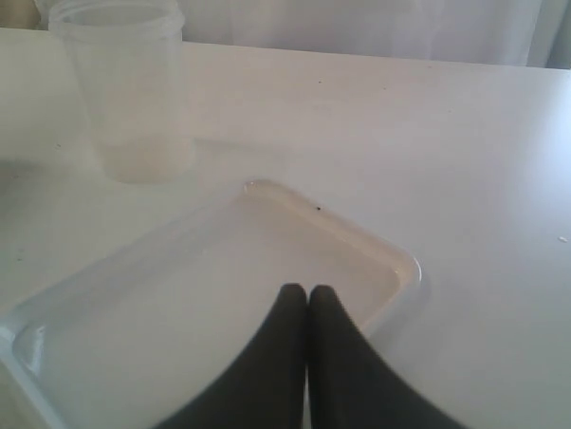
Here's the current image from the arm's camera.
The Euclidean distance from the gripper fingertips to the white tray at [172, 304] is 193 millimetres.
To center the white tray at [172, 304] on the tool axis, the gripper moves 81 millimetres to the left and 85 millimetres down.
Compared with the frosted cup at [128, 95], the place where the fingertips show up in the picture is lower.
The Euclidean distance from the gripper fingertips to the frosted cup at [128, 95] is 267 millimetres.
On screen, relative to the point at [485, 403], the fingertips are higher.
